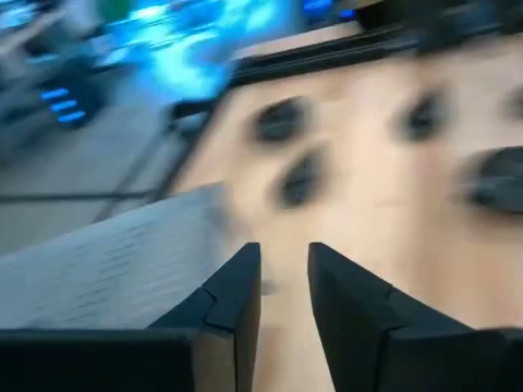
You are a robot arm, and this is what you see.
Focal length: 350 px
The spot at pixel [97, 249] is 13.6 cm above the table.
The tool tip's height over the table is 20.1 cm.
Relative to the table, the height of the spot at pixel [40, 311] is 13.6 cm.
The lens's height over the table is 28.8 cm.
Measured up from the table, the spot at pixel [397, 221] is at 0.0 cm.
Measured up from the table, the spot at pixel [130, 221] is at 13.6 cm.
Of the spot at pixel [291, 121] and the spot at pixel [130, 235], the spot at pixel [130, 235] is higher.
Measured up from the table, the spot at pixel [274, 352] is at 0.0 cm.
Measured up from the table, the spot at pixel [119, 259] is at 13.6 cm.
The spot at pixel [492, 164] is 3.1 cm above the table.
